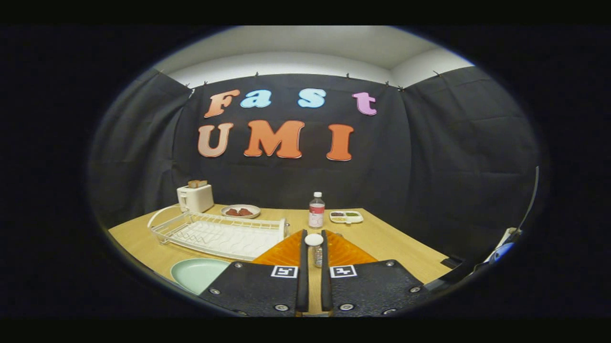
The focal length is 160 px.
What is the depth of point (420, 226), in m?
0.743
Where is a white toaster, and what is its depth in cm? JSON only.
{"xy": [194, 197], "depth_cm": 58.7}
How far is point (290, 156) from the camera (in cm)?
86.0
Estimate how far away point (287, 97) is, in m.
0.844
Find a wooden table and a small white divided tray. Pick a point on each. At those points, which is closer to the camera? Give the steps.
Wooden table: pixel (381, 237), depth: about 48.0 cm
Small white divided tray: pixel (345, 216), depth: about 70.9 cm
Depths: 48.0 < 70.9
Closer: wooden table
